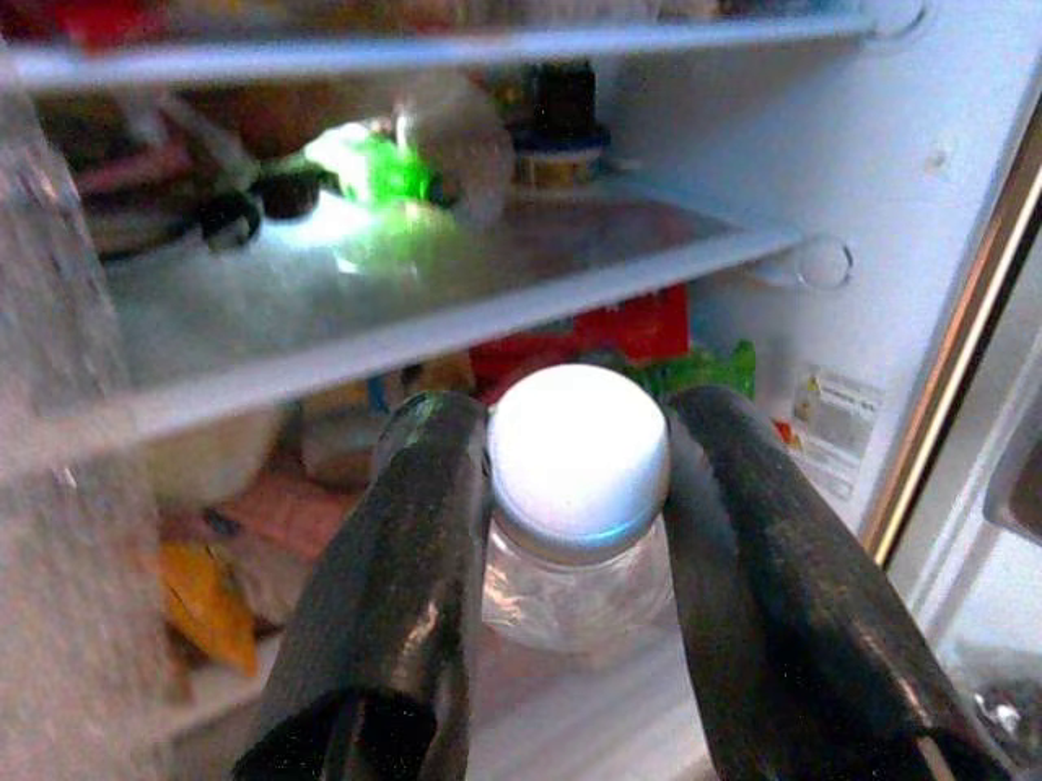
**Question:** Where along the depth axis is the white cap at pixel [577, 435], counting from the camera?
**Answer:** 92 millimeters

**Question:** In this image, is the white cap at pixel [577, 435] narrower than 10 millimeters? True or false?
**Answer:** false

